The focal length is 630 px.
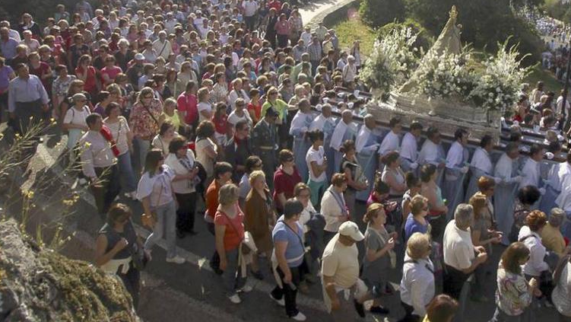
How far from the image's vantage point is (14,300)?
11.8 feet

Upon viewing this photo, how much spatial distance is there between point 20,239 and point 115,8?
17.1 metres

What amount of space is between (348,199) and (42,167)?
16.3ft

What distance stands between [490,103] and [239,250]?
527 cm

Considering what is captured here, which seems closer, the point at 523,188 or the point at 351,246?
the point at 351,246

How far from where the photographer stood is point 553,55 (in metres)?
32.9

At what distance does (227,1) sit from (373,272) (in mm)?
18295

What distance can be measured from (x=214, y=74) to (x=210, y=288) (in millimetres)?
5328

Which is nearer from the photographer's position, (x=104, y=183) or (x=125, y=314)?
(x=125, y=314)

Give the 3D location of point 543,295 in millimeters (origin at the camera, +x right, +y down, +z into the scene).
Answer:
(2850, 1489, 6862)

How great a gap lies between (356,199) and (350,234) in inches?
170

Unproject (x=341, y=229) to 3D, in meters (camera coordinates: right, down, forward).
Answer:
(0.53, 0.65, 5.93)

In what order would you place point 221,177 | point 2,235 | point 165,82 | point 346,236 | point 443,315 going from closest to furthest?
1. point 2,235
2. point 443,315
3. point 346,236
4. point 221,177
5. point 165,82

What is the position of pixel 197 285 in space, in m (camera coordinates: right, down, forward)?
(-1.04, 1.46, 7.45)

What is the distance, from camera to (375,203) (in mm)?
6547

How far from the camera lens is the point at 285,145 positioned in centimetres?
1121

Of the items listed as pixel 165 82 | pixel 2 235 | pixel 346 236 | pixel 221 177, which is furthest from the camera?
pixel 165 82

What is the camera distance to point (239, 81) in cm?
1102

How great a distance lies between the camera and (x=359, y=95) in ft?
41.3

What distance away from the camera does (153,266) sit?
7.82 meters

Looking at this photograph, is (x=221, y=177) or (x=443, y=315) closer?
(x=443, y=315)

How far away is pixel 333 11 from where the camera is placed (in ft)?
99.4

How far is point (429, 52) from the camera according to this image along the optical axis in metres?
11.2
